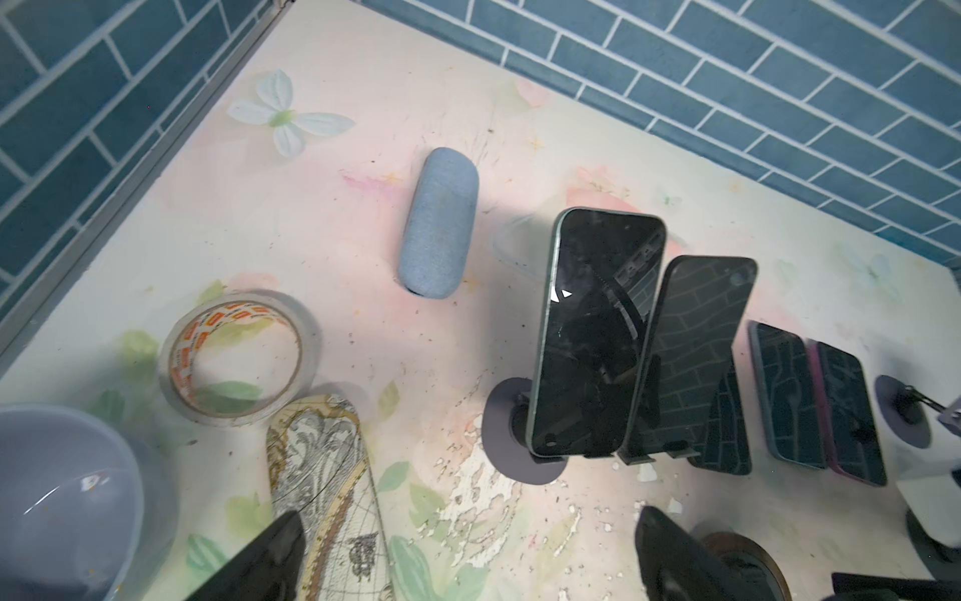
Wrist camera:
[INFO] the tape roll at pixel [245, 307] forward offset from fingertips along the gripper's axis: 17.8 cm
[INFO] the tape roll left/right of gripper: left
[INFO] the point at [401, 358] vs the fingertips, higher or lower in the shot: higher
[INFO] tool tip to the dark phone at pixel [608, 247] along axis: 13.1 cm
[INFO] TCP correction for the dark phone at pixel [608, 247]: 8.4 cm right and 4.0 cm up
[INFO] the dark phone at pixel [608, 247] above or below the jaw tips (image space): above
